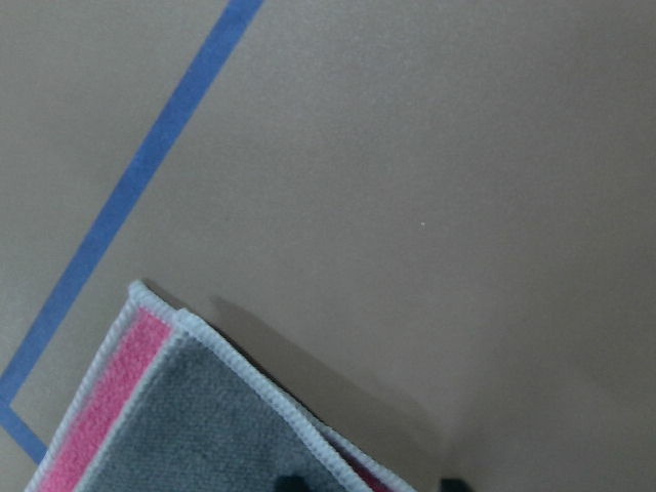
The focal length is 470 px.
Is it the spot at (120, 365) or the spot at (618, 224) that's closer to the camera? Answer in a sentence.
In the comparison between the spot at (120, 365) and the spot at (618, 224), the closer to the camera is the spot at (618, 224).
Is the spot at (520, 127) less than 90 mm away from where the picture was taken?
no
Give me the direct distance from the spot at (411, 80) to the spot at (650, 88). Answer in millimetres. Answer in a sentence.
As the crow flies, the spot at (411, 80) to the spot at (650, 88) is 64 mm.
